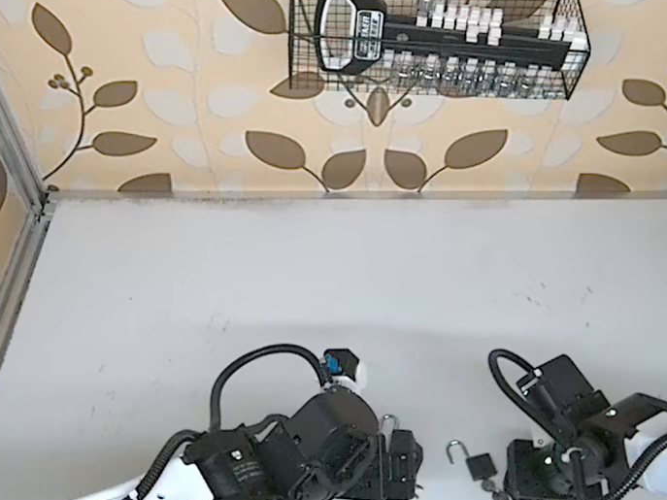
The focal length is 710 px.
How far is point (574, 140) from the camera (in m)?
1.184
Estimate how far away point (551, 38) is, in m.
0.837
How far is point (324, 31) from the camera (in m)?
0.871
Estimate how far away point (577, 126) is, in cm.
115.3
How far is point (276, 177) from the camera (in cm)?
124.2
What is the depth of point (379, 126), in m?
1.152
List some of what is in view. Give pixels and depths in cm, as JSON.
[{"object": "black socket holder tool", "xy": [473, 48], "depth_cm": 83.6}]
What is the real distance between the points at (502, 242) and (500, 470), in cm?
42.5
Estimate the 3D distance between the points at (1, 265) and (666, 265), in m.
1.091
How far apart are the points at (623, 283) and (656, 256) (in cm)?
8.4
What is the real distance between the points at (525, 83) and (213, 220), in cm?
57.3
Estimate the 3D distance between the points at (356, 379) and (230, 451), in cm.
19.3
